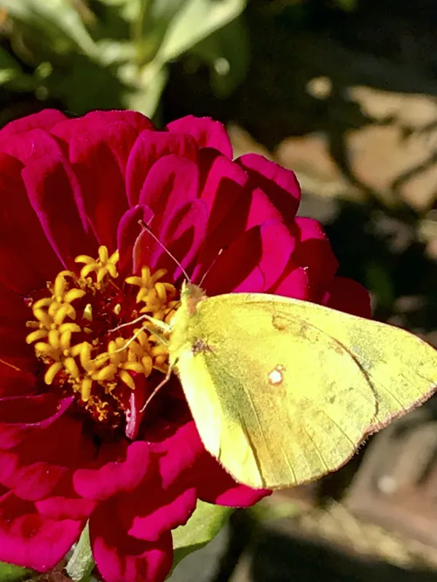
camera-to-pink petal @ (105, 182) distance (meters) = 0.148
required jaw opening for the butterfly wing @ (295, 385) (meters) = 0.021
